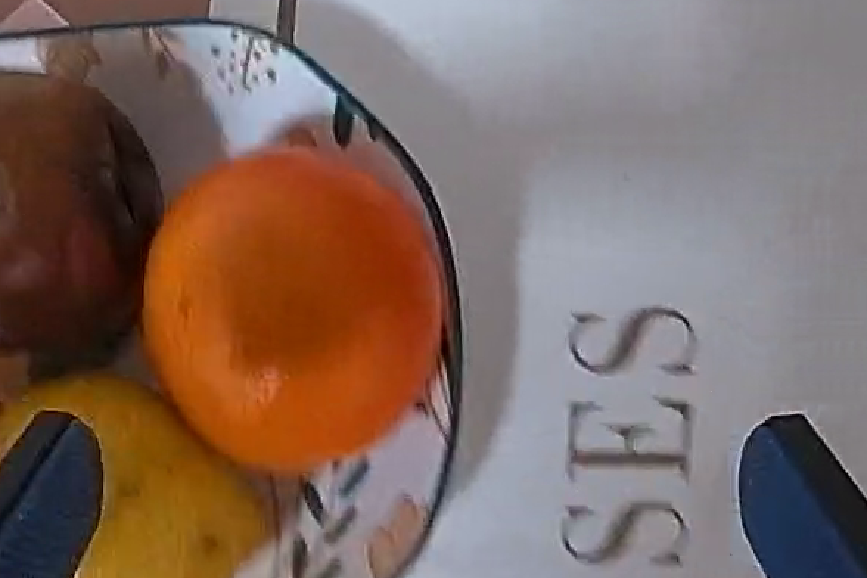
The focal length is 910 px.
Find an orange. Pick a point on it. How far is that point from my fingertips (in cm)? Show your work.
Where the fingertips would meet: pixel (426, 428), depth ≈ 12.9 cm
Orange: pixel (288, 277), depth ≈ 15.6 cm
Forward = object depth − fingertip depth = 15.6 − 12.9 = 2.7 cm
Right of the fingertips ≈ -2.4 cm
Down from the fingertips ≈ -1.9 cm
Distance = √(forward² + right² + down²) = √(2.7² + (-2.4)² + (-1.9)²) = 4.1 cm
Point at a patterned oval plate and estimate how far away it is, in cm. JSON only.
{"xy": [205, 90], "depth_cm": 21.2}
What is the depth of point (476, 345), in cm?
20.9
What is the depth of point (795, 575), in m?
0.092
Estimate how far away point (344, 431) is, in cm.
16.4
